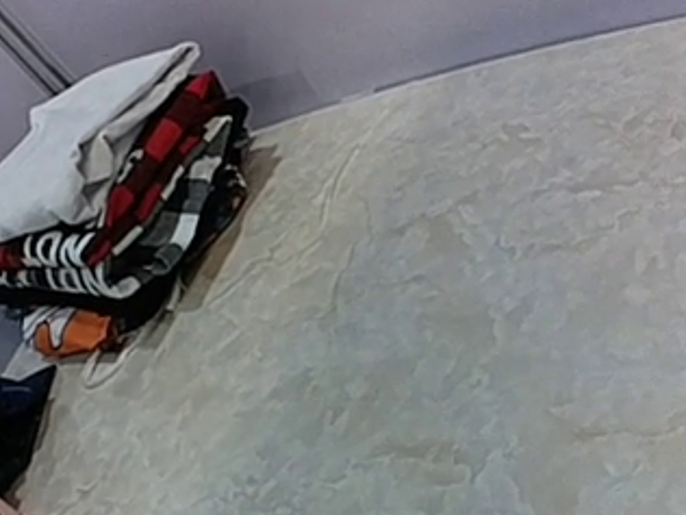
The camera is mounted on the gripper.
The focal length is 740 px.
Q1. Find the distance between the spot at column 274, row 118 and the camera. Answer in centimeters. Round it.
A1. 85 cm

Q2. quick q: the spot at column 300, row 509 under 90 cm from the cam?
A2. yes

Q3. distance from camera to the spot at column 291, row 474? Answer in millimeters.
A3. 420 mm

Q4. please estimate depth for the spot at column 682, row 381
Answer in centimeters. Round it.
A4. 32 cm

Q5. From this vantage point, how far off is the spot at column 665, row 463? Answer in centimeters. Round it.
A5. 29 cm

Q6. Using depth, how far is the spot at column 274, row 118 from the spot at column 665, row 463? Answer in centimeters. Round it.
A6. 65 cm

